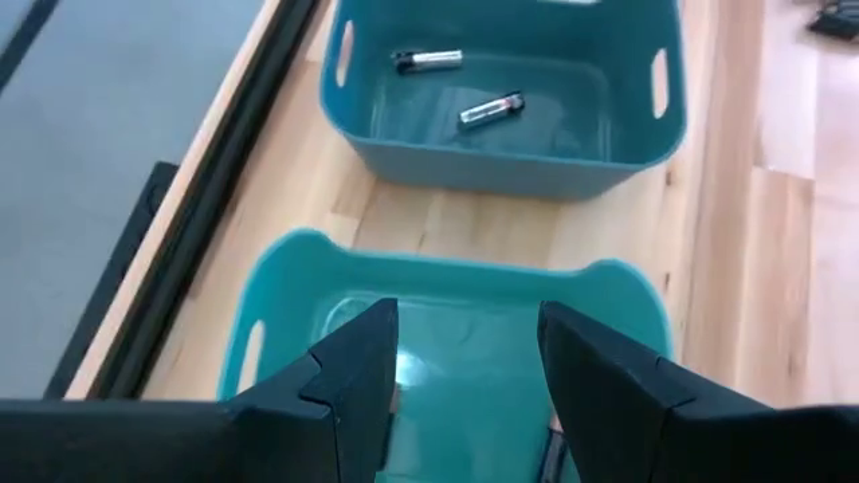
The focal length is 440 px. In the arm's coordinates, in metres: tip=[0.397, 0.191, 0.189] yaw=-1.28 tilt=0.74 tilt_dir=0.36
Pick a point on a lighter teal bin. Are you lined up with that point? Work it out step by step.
Lighter teal bin: pixel (473, 415)
Spot straight below the gripper: (469, 383)
Error right in the image ≈ 0.001 m
Error up in the image ≈ -0.019 m
Image right, in the arm's axes = (cos(yaw), sin(yaw)) = (cos(-1.28), sin(-1.28)) = (0.287, -0.958)
Image up, in the arm's axes = (-sin(yaw), cos(yaw)) = (0.958, 0.287)
Move = error right × image right + error up × image up = 0.001 × (0.287, -0.958) + (-0.019) × (0.958, 0.287) = (-0.018, -0.006) m
Goal = tip + move = (0.397, 0.191) + (-0.018, -0.006) = (0.379, 0.185) m
Length of the move = √((-0.018)² + (-0.006)²) = 0.019 m
Lined up (within 0.02 m)? 0.019 < 0.02, so yes
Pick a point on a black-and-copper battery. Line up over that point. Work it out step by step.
Black-and-copper battery: pixel (502, 108)
Spot straight below the gripper: (469, 383)
Error right in the image ≈ 0.030 m
Error up in the image ≈ 0.189 m
Image right, in the arm's axes = (cos(yaw), sin(yaw)) = (cos(-1.28), sin(-1.28)) = (0.287, -0.958)
Image up, in the arm's axes = (-sin(yaw), cos(yaw)) = (0.958, 0.287)
Move = error right × image right + error up × image up = 0.030 × (0.287, -0.958) + 0.189 × (0.958, 0.287) = (0.190, 0.026) m
Goal = tip + move = (0.397, 0.191) + (0.190, 0.026) = (0.587, 0.217) m
Length of the move = √(0.190² + 0.026²) = 0.192 m
Already lined up (within 0.02 m)? 0.192 ≥ 0.02, so no
